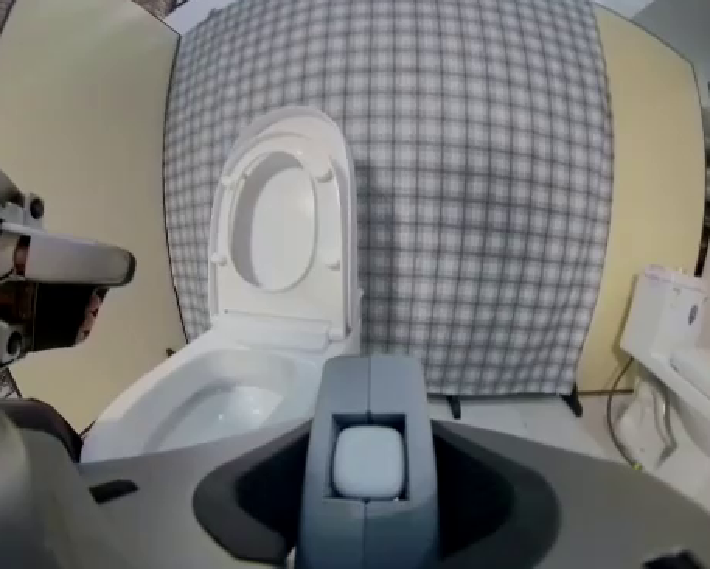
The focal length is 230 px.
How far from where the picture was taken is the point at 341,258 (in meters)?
0.484

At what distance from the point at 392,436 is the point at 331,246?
1.450ft

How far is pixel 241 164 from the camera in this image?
52.1 centimetres

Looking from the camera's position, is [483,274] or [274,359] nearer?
[274,359]

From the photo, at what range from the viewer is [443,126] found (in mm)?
608

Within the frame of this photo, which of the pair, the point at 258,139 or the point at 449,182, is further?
the point at 449,182

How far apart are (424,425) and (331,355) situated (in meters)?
0.410

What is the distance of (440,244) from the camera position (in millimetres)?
700

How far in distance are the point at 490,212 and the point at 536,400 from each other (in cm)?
83.3

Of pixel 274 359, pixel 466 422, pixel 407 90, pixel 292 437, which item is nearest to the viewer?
pixel 292 437

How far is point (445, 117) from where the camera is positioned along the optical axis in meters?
0.600

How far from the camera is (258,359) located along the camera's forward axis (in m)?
0.497

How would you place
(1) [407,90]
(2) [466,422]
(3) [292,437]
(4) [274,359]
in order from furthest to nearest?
1. (2) [466,422]
2. (1) [407,90]
3. (4) [274,359]
4. (3) [292,437]

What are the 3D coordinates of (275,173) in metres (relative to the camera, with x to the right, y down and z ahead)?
(-0.203, -0.283, 0.562)

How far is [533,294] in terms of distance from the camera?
2.190ft

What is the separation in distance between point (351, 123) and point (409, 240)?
40.9cm

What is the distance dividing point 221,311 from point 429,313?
63.5 cm

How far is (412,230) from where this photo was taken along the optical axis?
70.8cm

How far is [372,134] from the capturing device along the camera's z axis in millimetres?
658

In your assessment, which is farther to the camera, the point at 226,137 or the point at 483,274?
the point at 226,137

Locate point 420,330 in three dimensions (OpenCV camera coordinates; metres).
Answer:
(0.227, 0.159, 0.782)

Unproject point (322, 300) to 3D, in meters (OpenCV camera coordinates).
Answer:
(-0.072, 0.035, 0.512)

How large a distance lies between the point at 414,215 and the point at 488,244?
25.4 cm
